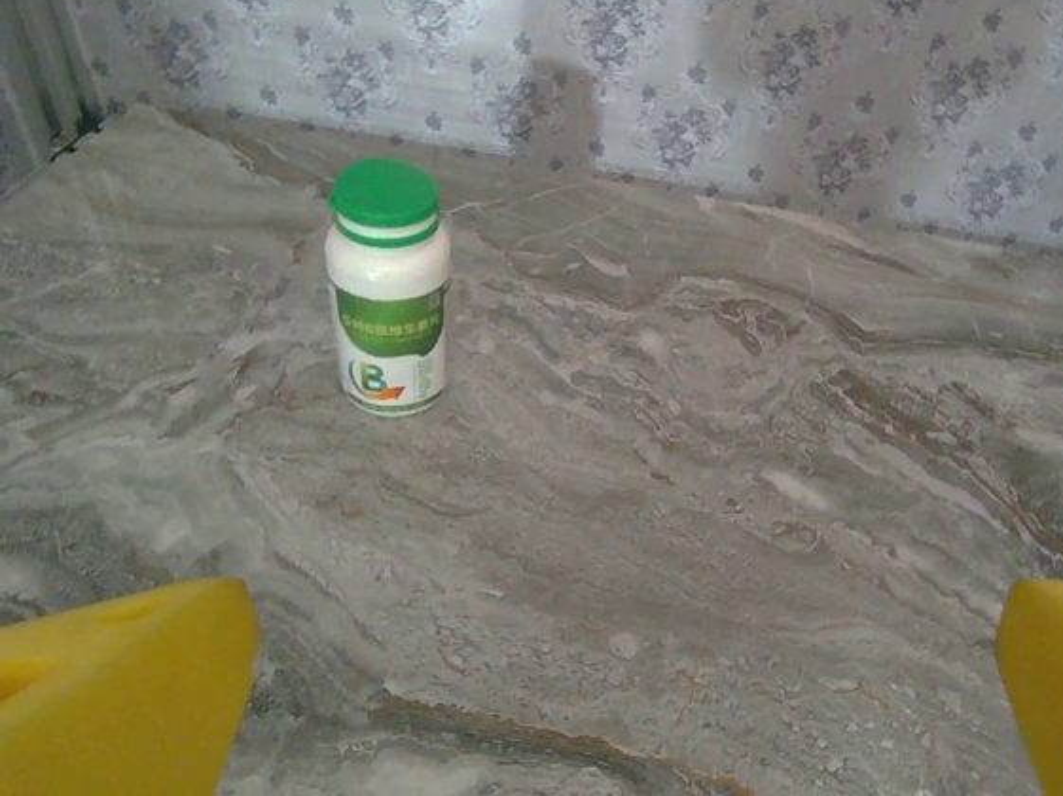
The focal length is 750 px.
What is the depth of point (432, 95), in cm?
51.2
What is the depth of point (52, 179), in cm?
43.3
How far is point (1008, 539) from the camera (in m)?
0.343
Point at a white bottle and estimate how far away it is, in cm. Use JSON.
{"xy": [391, 287], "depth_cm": 29.0}
